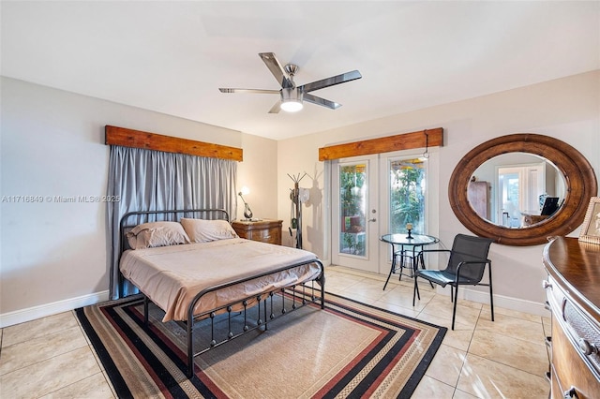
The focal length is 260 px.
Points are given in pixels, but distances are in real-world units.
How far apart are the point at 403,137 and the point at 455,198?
1.12 m

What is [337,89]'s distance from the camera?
121 inches

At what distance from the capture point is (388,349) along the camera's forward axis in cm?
226

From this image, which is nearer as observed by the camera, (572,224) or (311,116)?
(572,224)

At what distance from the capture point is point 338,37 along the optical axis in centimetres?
210

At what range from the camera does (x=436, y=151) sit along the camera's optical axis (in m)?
3.71

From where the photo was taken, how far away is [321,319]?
9.18ft

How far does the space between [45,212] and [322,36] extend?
351cm

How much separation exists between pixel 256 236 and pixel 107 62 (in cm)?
304

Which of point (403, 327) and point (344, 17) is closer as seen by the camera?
point (344, 17)

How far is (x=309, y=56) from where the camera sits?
2.34 m

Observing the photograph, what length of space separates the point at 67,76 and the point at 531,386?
4910 millimetres

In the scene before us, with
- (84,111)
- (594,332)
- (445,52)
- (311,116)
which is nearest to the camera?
(594,332)

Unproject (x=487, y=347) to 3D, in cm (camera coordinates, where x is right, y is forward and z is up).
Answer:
(165, 230, -130)

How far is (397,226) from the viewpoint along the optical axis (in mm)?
4203

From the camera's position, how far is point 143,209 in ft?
12.1

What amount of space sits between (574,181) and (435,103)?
67.5 inches

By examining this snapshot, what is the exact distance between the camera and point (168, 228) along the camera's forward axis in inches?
140

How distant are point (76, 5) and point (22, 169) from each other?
2084mm

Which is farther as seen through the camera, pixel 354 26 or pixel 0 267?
pixel 0 267

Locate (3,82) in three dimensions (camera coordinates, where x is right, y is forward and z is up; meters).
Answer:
(-3.12, 2.75, 1.23)

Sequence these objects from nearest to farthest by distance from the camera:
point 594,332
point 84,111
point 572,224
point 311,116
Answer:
point 594,332 < point 572,224 < point 84,111 < point 311,116

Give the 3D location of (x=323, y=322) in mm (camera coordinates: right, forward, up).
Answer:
(250, 2738, -1291)
